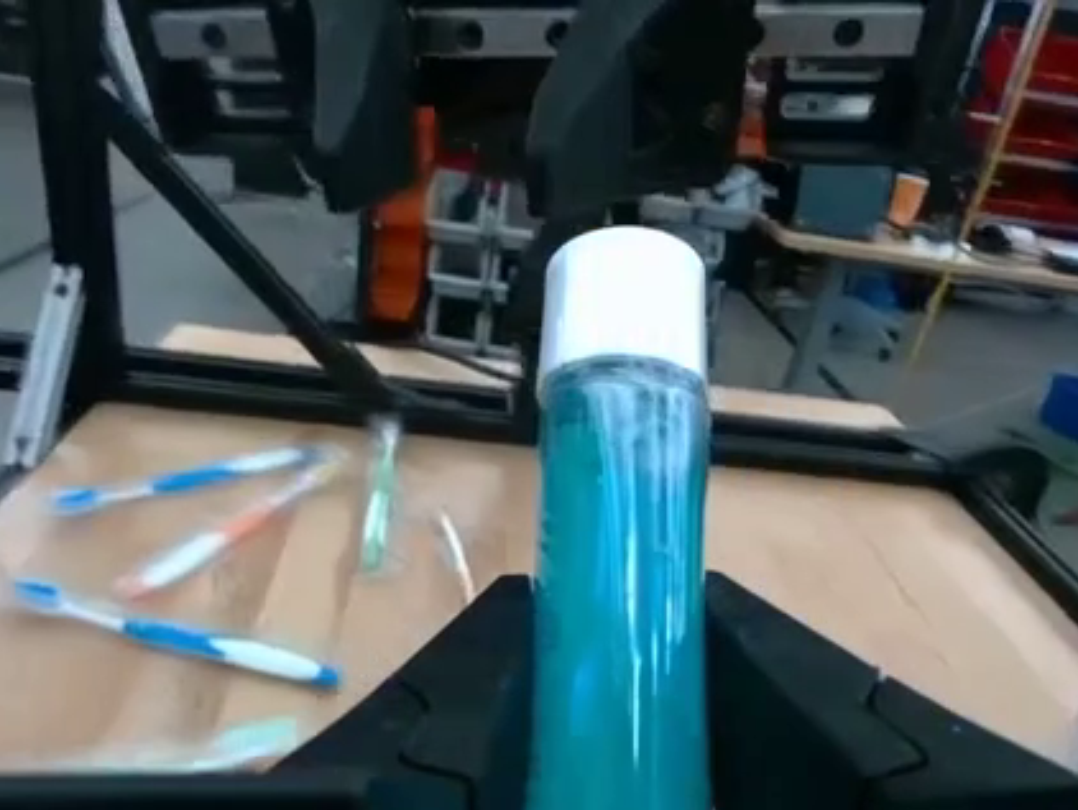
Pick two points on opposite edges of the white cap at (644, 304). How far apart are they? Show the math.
Real span: about 2.1 cm
Edges: (545, 304), (703, 304)
Span in pixels = 703 - 545 = 158 px
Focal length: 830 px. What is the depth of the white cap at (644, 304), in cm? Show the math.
Distance from the camera = focal length * real span / span in pixels = 830 * 2.1 / 158 = 11.0 cm
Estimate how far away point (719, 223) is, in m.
2.14
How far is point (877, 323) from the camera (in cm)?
350.0
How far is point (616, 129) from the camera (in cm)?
14.1
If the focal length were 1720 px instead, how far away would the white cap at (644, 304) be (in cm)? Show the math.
Distance from the camera = focal length * real span / span in pixels = 1720 * 2.1 / 158 = 22.9 cm
